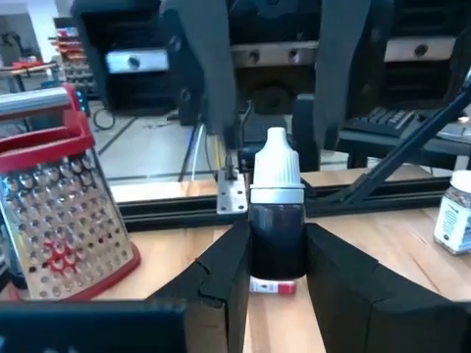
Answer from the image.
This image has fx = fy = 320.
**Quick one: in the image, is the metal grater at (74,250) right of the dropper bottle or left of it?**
left

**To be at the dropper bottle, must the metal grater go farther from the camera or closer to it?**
closer

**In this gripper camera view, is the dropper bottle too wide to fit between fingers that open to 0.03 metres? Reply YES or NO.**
NO

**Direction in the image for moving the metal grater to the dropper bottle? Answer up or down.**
up

